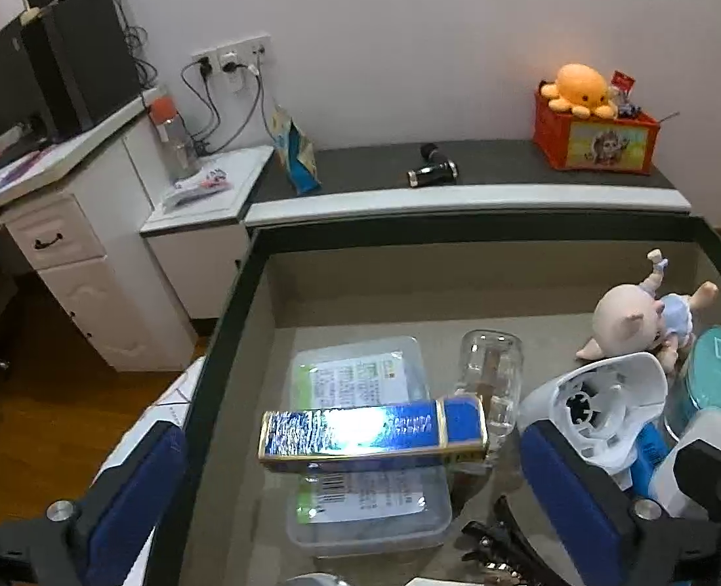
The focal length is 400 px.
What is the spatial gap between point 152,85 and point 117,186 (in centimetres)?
40.5

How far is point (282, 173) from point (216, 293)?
0.385 m

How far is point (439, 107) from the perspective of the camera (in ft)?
3.501

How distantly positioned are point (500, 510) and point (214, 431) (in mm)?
120

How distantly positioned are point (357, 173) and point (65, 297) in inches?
34.82

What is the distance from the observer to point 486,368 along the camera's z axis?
0.153 m

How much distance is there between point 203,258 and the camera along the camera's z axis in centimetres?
100.6

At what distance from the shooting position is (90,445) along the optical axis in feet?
3.199

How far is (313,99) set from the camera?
1.072 meters

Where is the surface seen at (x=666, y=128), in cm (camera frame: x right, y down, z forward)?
(102.9, -56.3, 98.5)

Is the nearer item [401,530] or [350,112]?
[401,530]

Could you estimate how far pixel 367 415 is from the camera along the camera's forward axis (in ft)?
0.445

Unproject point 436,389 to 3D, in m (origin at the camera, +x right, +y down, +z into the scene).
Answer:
(0.038, 0.047, 0.193)

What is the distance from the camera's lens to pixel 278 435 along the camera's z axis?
0.134 meters

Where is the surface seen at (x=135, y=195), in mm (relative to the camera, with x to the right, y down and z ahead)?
(-596, -264, 936)

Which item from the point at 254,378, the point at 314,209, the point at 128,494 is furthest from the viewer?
the point at 314,209

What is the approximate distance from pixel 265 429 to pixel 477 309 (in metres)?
0.139

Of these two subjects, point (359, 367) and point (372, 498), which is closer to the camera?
point (372, 498)

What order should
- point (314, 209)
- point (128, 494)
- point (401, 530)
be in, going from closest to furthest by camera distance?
1. point (128, 494)
2. point (401, 530)
3. point (314, 209)

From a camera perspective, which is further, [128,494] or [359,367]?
[359,367]

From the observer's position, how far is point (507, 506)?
0.138m

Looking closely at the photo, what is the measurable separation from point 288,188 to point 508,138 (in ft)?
2.210

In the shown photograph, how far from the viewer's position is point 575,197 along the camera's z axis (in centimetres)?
84.5
